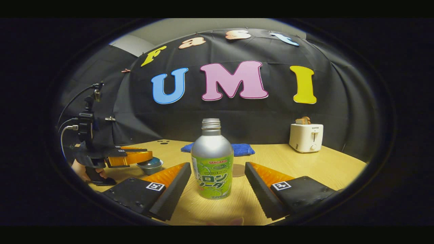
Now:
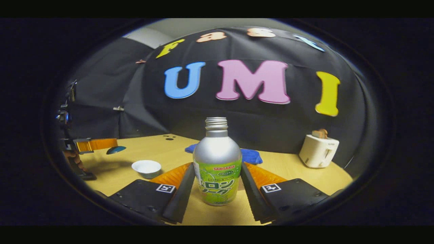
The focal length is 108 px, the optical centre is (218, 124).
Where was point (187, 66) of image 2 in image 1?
[172, 73]
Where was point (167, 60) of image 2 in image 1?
[152, 68]
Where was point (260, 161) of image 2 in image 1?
[252, 151]
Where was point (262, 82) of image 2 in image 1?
[241, 81]
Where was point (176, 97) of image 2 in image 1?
[165, 102]
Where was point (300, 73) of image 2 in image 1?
[274, 69]
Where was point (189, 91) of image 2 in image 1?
[177, 96]
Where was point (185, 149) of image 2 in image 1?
[182, 149]
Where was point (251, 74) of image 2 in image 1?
[230, 75]
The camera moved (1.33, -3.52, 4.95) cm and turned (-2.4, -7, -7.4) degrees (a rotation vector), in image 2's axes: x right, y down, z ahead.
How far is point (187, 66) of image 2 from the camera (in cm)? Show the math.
Match in image 1: (172, 73)
Lens distortion: too large to triangulate
Estimated depth: about 56.2 cm
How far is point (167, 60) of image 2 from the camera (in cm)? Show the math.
Match in image 1: (152, 68)
Lens distortion: too large to triangulate
Estimated depth: about 57.7 cm
